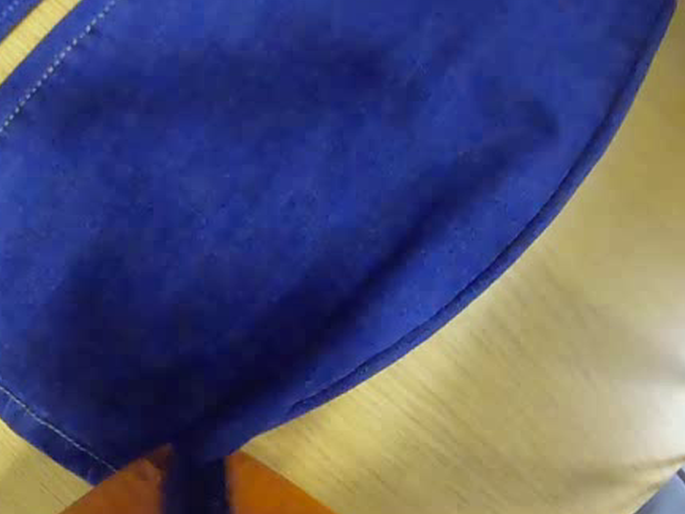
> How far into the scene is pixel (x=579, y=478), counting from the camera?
It's 6.5 in away.
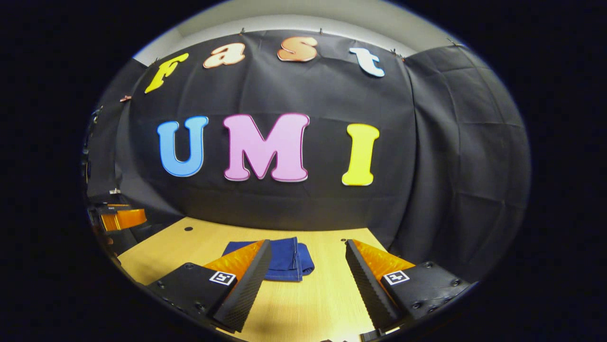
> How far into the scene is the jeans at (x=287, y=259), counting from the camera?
It's 18.0 in away.
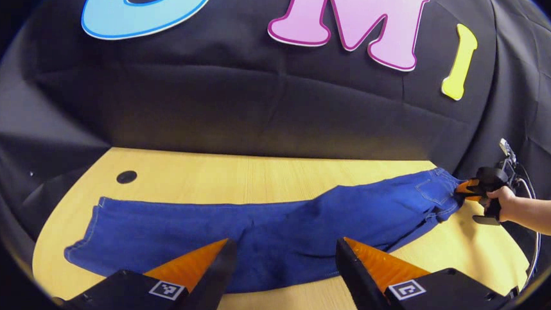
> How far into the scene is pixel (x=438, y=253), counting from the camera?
It's 11.5 in away.
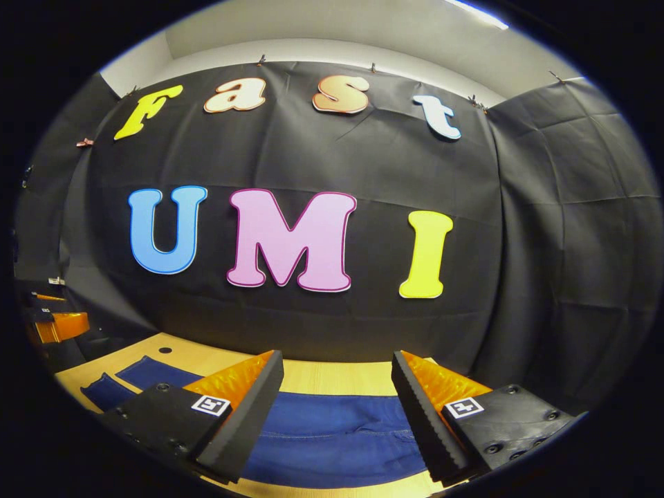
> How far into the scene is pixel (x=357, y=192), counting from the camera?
It's 22.6 in away.
